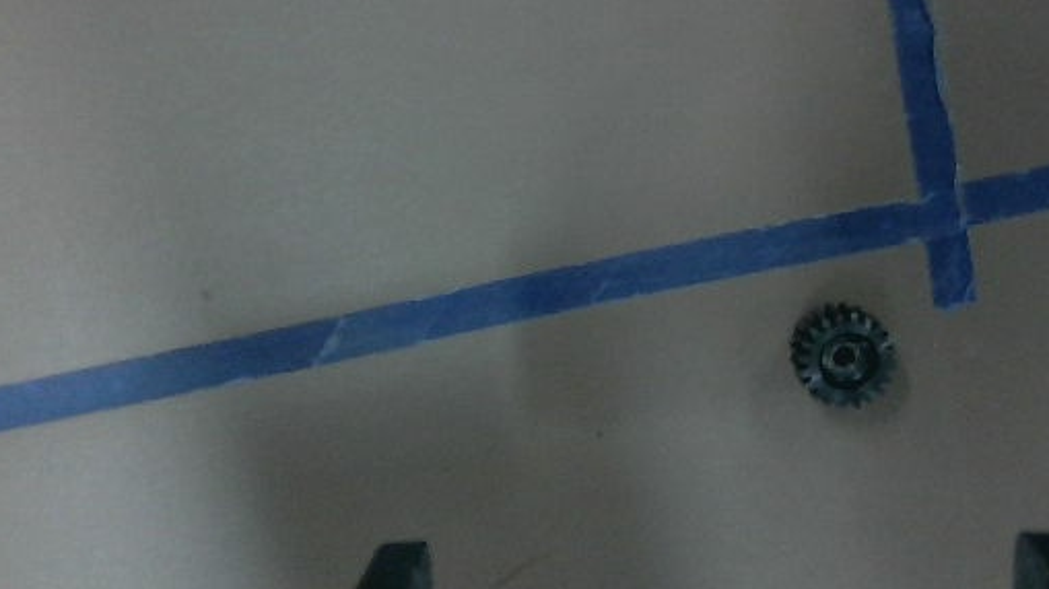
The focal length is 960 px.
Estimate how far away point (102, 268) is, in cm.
20.8
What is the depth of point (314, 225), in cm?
20.9
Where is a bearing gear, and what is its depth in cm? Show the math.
Pixel: (839, 344)
Endpoints: (805, 317), (879, 391)
Size in pixels = sqrt((879 - 805)^2 + (391 - 317)^2) = 105 px
Actual size: about 2.4 cm
Depth = focal length * actual size / size in pixels = 960 * 2.4 / 105 = 21.9 cm
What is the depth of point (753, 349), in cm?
21.6
